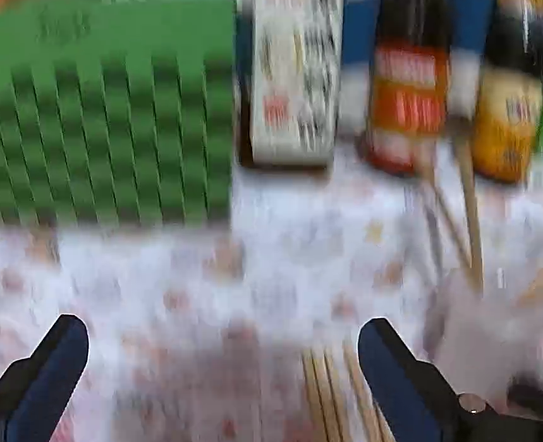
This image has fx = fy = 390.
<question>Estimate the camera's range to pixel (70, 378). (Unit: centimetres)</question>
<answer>9.1 cm</answer>
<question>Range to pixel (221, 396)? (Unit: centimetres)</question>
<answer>28.0 cm</answer>
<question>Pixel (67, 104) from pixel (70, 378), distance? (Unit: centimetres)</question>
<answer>14.7 cm</answer>
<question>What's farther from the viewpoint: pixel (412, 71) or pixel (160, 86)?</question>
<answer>pixel (412, 71)</answer>
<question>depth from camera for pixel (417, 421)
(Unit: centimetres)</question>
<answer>7.6 cm</answer>
